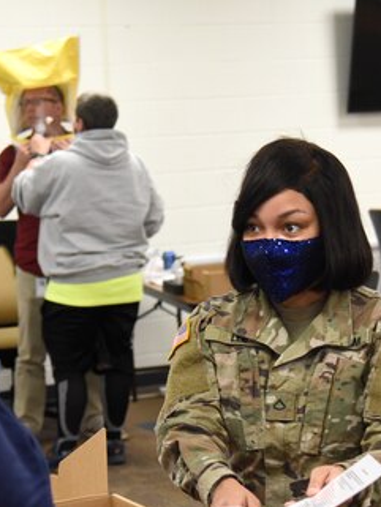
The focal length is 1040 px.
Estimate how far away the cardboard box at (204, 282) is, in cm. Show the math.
Endpoints: (182, 283), (230, 283)
True size ≈ 20.9 cm
Size in pixels = 230 − 182 = 48 px
Distance from the camera = focal length × true size / size in pixels = 1040 × 20.9 / 48 = 452.8 cm
